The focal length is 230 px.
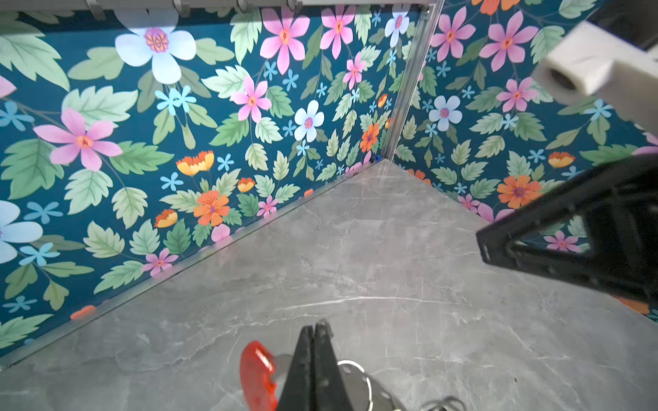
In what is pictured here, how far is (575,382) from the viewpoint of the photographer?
1.195 ft

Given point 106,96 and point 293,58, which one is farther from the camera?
point 293,58

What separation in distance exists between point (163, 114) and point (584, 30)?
1.388 ft

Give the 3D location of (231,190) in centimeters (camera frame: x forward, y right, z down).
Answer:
(47.9, -17.5, -3.5)

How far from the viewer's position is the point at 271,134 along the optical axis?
1.554ft

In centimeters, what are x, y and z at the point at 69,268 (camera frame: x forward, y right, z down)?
(35.8, -38.3, 8.7)

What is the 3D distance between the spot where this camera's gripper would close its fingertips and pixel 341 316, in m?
0.35

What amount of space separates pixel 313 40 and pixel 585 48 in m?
0.40

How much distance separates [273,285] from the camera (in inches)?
17.46

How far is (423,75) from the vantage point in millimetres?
643

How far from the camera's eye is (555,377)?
367 millimetres

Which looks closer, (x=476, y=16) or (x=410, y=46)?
(x=476, y=16)

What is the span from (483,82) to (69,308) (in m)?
0.94

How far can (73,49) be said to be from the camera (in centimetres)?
24.9

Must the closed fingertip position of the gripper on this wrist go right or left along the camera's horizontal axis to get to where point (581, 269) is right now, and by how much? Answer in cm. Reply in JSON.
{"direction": "right", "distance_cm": 14.5}

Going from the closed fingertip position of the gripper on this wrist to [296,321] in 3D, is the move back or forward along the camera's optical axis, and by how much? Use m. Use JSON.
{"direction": "forward", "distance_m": 0.308}

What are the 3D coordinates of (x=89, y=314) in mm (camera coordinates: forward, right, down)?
(399, -392, 173)

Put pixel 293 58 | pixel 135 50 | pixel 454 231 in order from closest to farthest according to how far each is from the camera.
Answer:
1. pixel 135 50
2. pixel 293 58
3. pixel 454 231

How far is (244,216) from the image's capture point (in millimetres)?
538

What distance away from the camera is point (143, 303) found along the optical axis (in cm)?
40.5

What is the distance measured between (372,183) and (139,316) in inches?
23.44

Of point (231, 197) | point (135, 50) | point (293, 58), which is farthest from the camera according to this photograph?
point (231, 197)

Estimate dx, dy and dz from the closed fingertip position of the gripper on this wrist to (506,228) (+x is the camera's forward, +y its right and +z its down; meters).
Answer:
(0.047, 0.119, -0.039)

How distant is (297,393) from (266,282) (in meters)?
0.40

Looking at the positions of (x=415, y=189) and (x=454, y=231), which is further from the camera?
(x=415, y=189)

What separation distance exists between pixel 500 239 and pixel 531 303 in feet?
1.51

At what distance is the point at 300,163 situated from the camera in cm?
57.1
